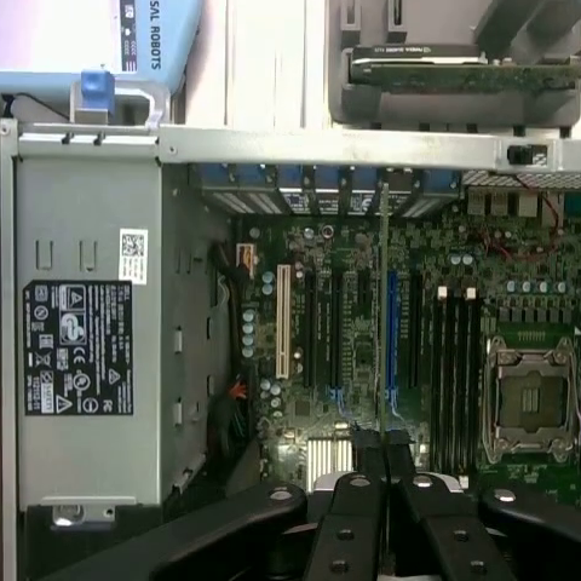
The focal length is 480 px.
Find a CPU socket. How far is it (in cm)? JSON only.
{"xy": [529, 390], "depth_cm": 38.1}
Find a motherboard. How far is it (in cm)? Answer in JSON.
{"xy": [505, 297], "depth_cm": 38.0}
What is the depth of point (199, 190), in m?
0.267
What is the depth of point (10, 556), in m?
0.223
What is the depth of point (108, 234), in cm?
22.1
